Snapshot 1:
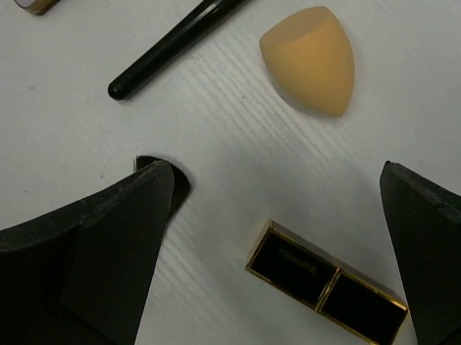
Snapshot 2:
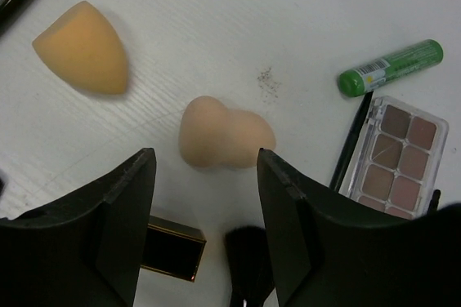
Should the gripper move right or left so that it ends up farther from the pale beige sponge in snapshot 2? right
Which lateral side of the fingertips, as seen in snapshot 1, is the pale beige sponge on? right
